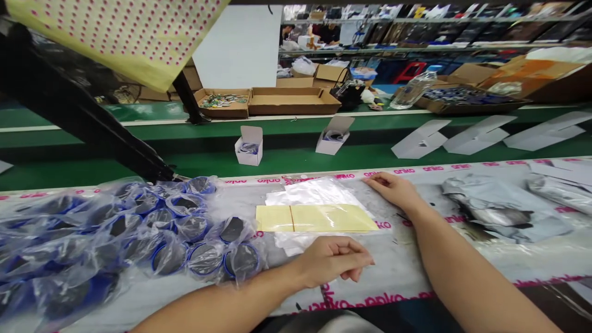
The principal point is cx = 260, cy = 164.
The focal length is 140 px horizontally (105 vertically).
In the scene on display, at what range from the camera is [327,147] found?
47.0cm

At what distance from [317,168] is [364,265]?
0.470 meters

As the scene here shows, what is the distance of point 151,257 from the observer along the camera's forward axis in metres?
0.245

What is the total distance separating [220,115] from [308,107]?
0.403m

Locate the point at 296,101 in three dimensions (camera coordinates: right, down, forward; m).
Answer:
(0.171, -0.395, 0.680)

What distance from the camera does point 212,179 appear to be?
0.355 meters

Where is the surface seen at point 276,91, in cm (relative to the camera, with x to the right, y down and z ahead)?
(9.3, -56.7, 84.6)

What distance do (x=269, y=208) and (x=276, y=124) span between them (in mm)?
490

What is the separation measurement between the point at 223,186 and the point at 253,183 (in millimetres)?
82

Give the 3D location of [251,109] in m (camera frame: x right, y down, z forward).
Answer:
(-0.041, -0.342, 0.670)

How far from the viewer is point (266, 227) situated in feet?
1.044

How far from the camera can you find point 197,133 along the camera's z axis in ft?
2.240

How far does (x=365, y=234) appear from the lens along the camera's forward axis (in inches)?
12.36

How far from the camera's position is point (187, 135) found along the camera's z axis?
26.91 inches

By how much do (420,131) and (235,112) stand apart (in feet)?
2.174

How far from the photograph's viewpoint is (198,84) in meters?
1.530

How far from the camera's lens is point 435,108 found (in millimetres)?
678
